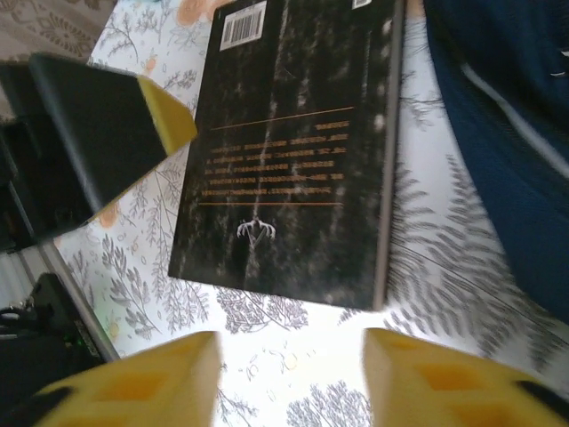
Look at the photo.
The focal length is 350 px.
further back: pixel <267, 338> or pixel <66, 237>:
pixel <66, 237>
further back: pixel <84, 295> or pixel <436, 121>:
pixel <84, 295>
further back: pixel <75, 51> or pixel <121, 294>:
pixel <75, 51>
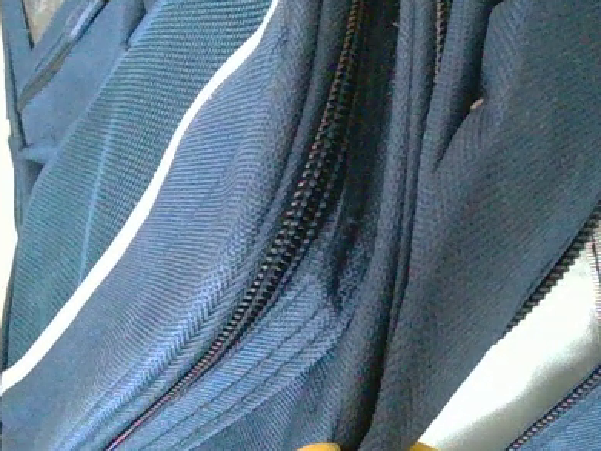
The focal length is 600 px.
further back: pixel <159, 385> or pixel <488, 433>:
pixel <488, 433>
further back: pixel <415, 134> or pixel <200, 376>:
pixel <200, 376>
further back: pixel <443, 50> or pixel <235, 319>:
pixel <235, 319>
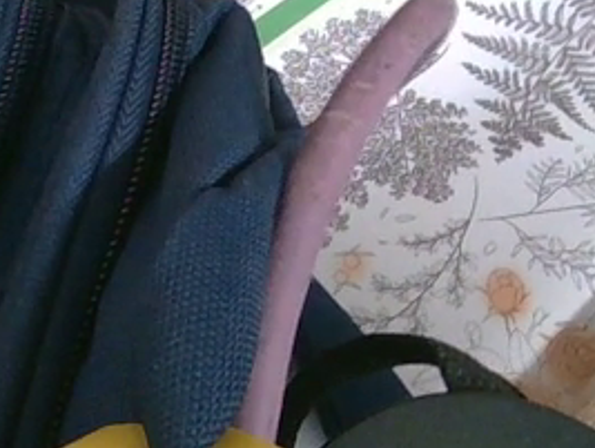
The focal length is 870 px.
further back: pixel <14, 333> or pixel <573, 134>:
pixel <573, 134>
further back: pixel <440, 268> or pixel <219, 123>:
pixel <440, 268>
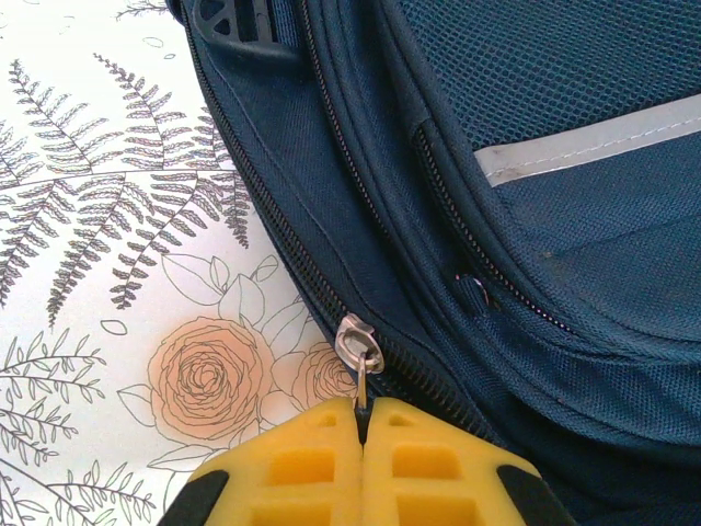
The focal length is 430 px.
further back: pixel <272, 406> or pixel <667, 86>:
pixel <272, 406>
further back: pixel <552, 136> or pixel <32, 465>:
pixel <32, 465>
